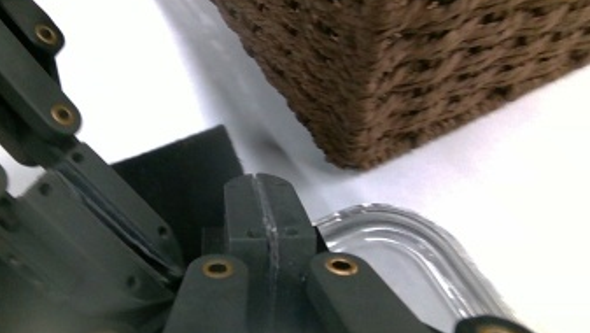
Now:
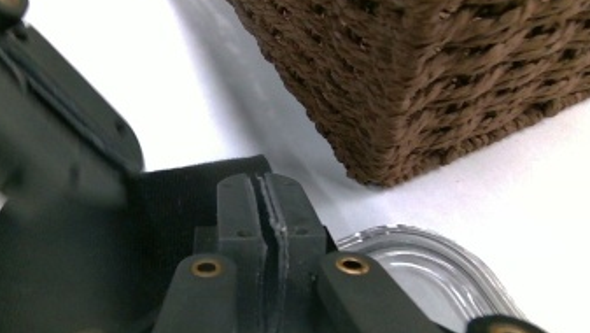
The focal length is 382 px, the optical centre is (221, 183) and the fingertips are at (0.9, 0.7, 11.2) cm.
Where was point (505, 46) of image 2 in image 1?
[458, 33]
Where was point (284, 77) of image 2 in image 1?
[265, 71]
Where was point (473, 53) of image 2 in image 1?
[430, 39]
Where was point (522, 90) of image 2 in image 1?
[482, 75]
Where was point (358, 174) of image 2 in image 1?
[335, 158]
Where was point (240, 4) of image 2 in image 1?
[223, 3]
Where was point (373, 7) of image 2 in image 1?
[338, 0]
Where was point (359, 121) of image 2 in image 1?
[333, 107]
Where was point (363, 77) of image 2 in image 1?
[334, 65]
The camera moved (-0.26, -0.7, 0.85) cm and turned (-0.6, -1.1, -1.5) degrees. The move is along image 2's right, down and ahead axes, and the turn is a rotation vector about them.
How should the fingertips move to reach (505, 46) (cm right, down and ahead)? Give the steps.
Same point in image 1: (458, 33)
Lens distortion: small
Without the rotation = (458, 33) rotated by (0.6, 1.1, 1.5) degrees = (473, 33)
Shift in x = 473 − 505 = -32 px
Pixels from centre = 473 − 221 = 252 px
Depth = (focal length × move right − pixels from centre × move ahead) ÷ shift = (382 × (-0.26) − 252 × 0.85) ÷ (-32) = (-99.32 − 214.2) ÷ (-32) = -313.52 ÷ (-32) = 9.8 cm
Right of the camera = (x − centre x) × depth ÷ focal length = (505 − 221) × 9.8 ÷ 382 = 7.3 cm
Down from the camera = (y − centre y) × depth ÷ focal length = (46 − 183) × 9.8 ÷ 382 = -3.5 cm
From the fingertips = (right, down, depth) − fingertips = (7.3, -3.5, 9.8) − (0.9, 0.7, 11.2) = (6.4, -4.2, -1.4) cm
Between the fingers? no
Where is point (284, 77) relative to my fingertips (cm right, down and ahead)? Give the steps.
Same point in image 1: (265, 71)
Lens distortion: small
Without the rotation = (265, 71) rotated by (0.6, 1.1, 1.5) degrees = (276, 68)
Shift in y = 68 − 77 = -9 px, too small to triangulate
Estimated depth ≈ 16.7 cm
Right of the camera = (x − centre x) × depth ÷ focal length = (284 − 221) × 16.7 ÷ 382 = 2.8 cm
Down from the camera = (y − centre y) × depth ÷ focal length = (77 − 183) × 16.7 ÷ 382 = -4.6 cm
From the fingertips = (right, down, depth) − fingertips = (2.8, -4.6, 16.7) − (0.9, 0.7, 11.2) = (1.9, -5.3, 5.5) cm
Between the fingers? no
